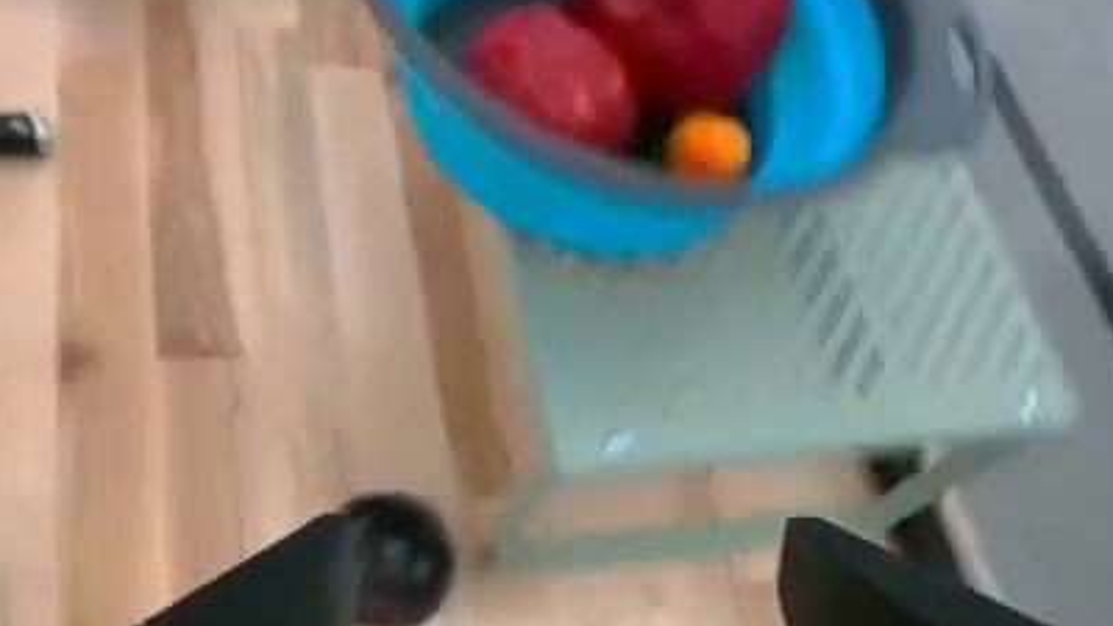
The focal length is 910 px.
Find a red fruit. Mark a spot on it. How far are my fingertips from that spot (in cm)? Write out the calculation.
Where the fingertips would meet: at (577, 558), depth ≈ 10.9 cm
Red fruit: at (543, 62), depth ≈ 28.0 cm
Forward = object depth - fingertip depth = 28.0 - 10.9 = 17.1 cm
Right of the fingertips ≈ 0.6 cm
Down from the fingertips ≈ -12.4 cm
Distance = √(forward² + right² + down²) = √(17.1² + 0.6² + (-12.4)²) = 21.1 cm
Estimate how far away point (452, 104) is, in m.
0.24
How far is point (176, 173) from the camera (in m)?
0.47
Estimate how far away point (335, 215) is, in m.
0.48
